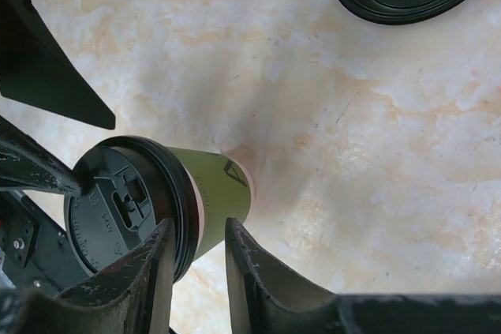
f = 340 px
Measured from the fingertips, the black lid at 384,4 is 172 millimeters away.
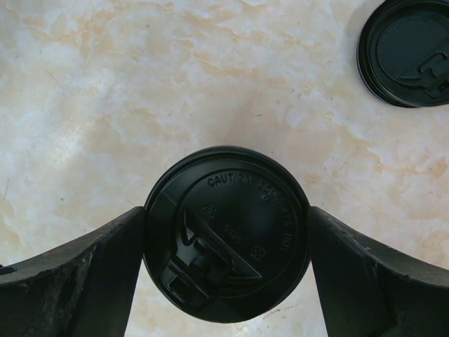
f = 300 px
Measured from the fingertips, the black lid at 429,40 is 222 millimeters away.
